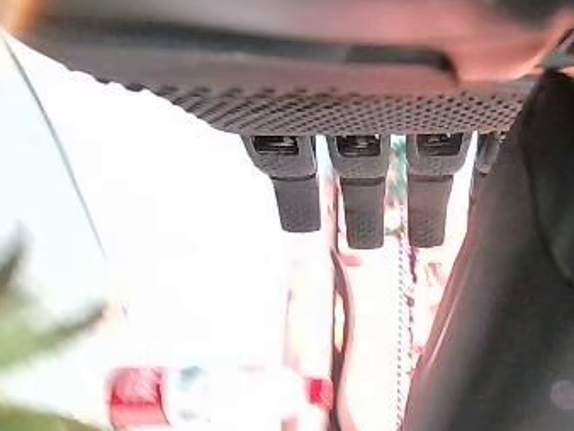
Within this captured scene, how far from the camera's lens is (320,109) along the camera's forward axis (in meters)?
0.09

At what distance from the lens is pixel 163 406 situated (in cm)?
47.1

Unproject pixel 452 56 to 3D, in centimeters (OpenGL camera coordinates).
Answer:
(1.9, 1.8, -5.9)

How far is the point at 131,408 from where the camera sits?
478 millimetres

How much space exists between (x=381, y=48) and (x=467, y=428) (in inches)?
1.84

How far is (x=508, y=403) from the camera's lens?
2.14 inches

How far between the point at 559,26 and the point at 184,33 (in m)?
0.04

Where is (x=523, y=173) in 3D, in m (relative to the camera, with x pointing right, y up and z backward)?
(0.025, 0.005, -0.053)

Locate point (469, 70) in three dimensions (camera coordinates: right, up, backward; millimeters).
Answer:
(22, 17, -61)

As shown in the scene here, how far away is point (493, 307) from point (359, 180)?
0.10m

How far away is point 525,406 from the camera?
0.175ft

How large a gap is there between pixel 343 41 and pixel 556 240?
1.21 inches

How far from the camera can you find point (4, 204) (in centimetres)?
43.7

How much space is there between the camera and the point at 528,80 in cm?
6.3

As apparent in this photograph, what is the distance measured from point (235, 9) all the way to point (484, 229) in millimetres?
35

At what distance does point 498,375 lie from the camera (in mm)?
55

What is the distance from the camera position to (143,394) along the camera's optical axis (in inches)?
18.88
